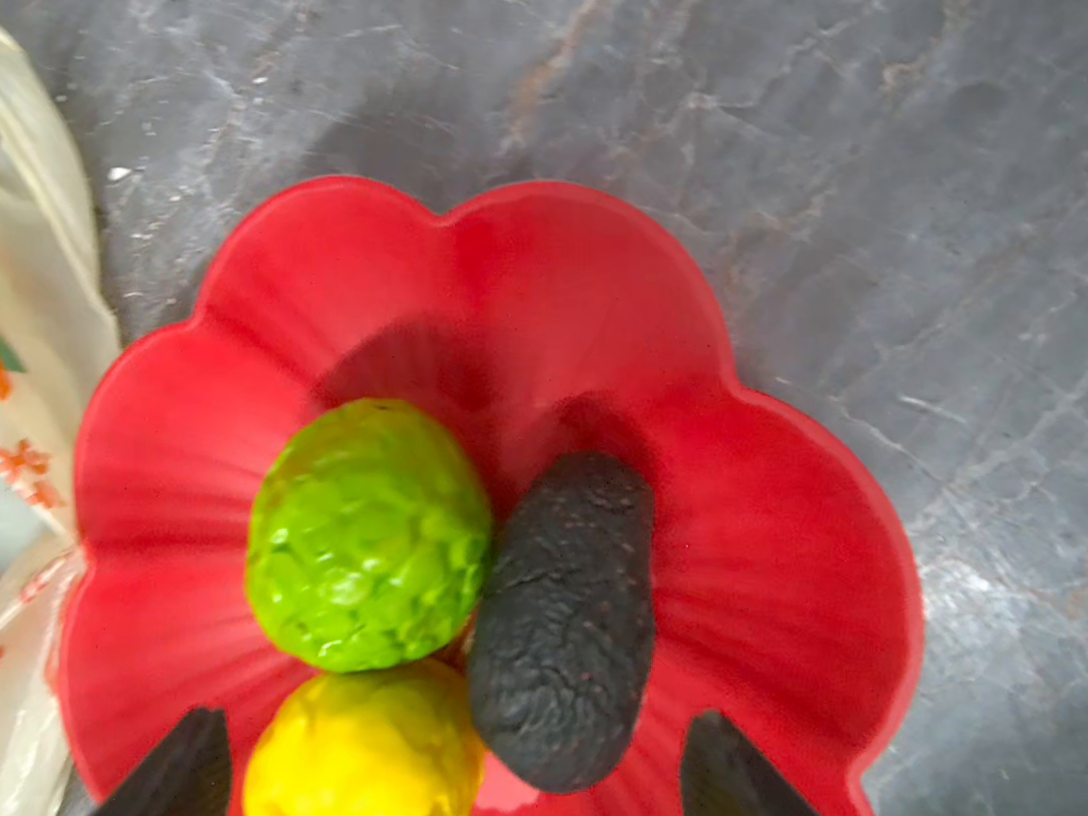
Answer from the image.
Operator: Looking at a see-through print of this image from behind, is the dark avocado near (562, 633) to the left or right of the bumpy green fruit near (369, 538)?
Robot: left
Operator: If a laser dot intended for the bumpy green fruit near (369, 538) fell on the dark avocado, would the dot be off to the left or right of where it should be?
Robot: right
